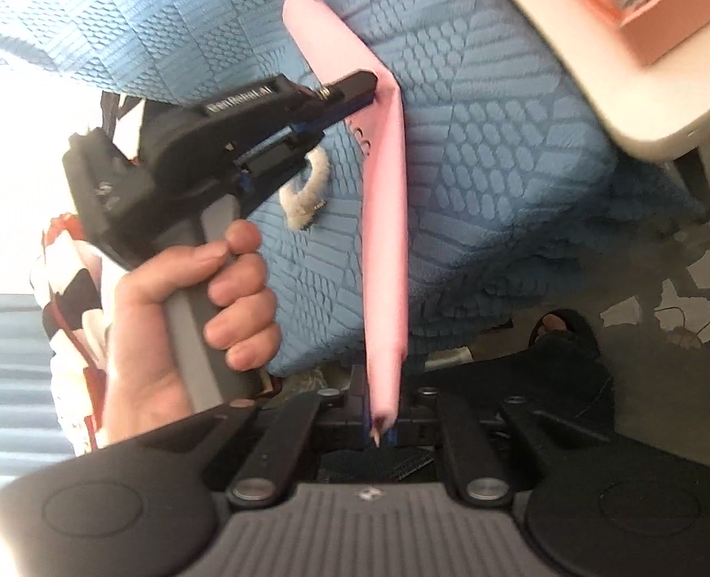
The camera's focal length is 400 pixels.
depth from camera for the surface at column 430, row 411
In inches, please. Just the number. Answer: 3.8
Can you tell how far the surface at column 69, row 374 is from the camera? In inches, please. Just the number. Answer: 16.6
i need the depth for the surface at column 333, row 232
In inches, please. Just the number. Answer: 11.3
